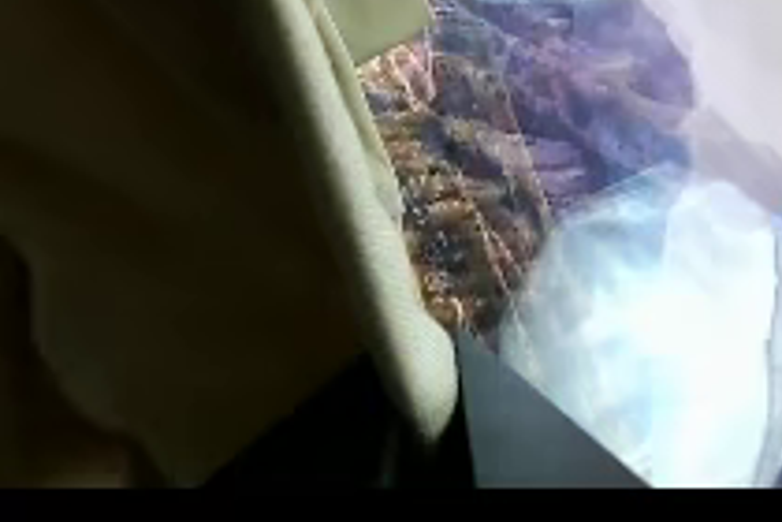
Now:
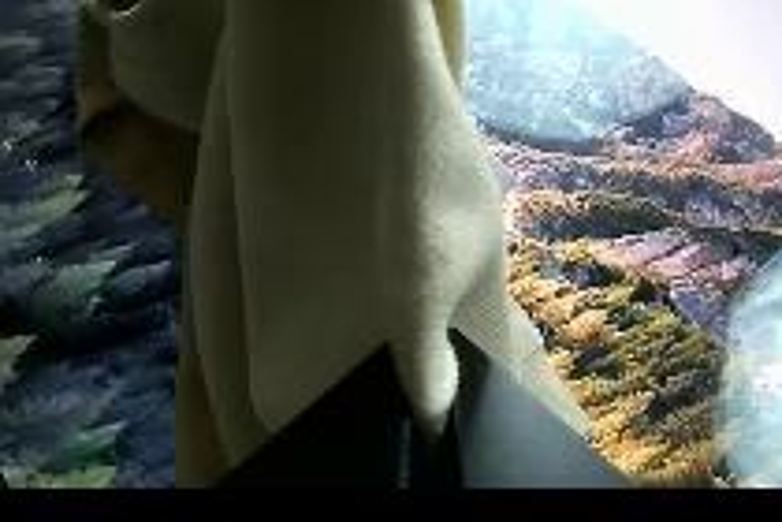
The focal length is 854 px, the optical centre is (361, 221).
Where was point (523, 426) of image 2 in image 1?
on the gripper
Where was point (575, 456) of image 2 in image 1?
on the gripper
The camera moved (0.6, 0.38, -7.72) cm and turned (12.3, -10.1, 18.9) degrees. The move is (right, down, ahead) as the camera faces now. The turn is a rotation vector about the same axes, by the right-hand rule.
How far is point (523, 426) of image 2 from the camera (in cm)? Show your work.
Match in image 1: it moves with the camera, so can't triangulate
Estimated depth ≈ 11.9 cm
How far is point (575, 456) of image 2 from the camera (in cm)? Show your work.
Match in image 1: it moves with the camera, so can't triangulate
Estimated depth ≈ 11.0 cm
